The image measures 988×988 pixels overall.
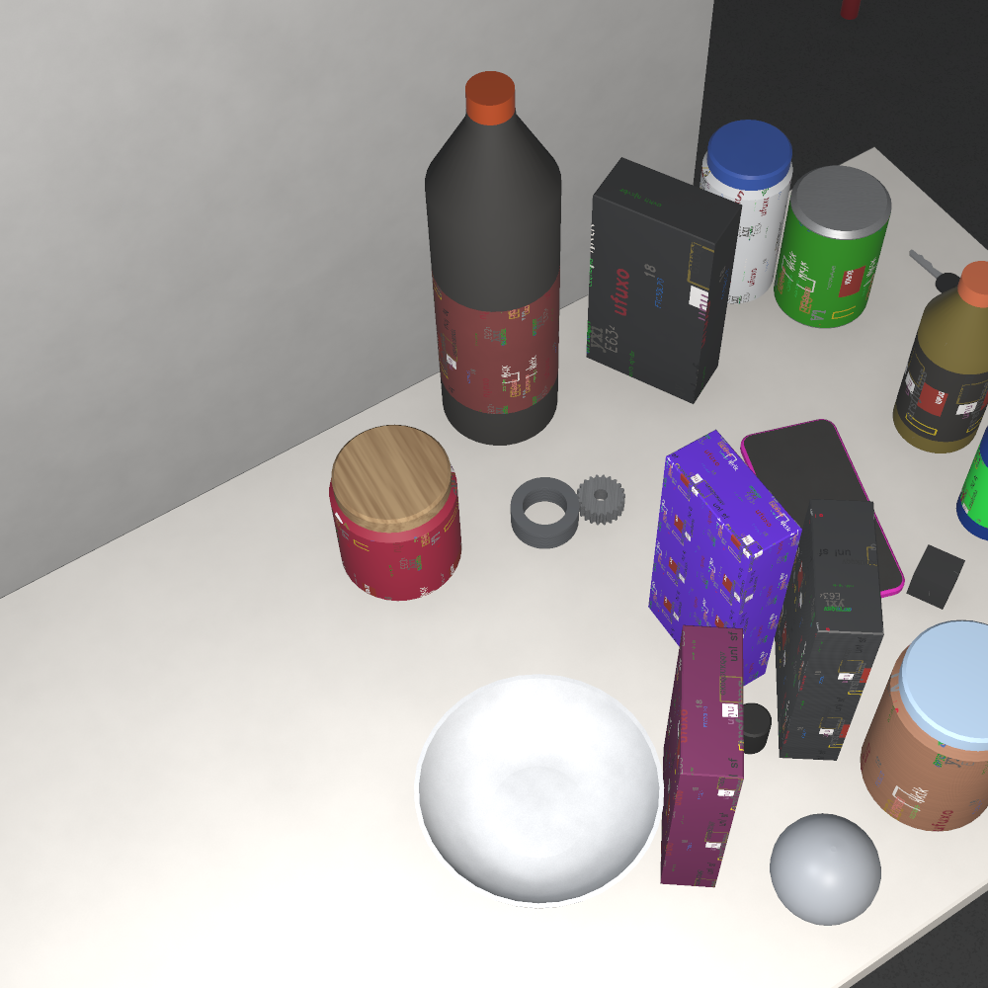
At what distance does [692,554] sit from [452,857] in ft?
0.788

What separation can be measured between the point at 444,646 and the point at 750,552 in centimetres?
26.7

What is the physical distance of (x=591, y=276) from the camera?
3.828 ft

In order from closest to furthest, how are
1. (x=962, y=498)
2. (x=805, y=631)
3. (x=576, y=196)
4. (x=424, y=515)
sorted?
(x=805, y=631) < (x=424, y=515) < (x=962, y=498) < (x=576, y=196)

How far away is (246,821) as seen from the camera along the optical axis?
41.13 inches

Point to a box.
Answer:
(702, 755)

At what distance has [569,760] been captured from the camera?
1.058 m

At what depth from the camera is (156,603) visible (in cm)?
113.6

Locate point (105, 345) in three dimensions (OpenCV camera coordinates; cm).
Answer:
(-33.1, -12.7, 137.1)

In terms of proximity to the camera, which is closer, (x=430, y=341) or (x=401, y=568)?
(x=401, y=568)

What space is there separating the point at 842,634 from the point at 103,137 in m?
0.668

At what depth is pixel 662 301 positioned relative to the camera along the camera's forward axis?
3.760ft

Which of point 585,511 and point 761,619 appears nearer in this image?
point 761,619

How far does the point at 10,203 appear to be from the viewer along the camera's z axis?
3.948 ft

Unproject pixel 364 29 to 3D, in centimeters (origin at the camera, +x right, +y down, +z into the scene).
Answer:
(-10.3, -36.8, 127.6)

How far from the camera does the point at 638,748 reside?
1030 millimetres

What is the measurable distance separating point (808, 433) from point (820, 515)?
0.808 ft

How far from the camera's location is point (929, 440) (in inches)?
46.48

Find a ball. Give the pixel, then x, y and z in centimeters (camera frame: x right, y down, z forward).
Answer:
(825,869), at (19.6, 22.2, 95.2)
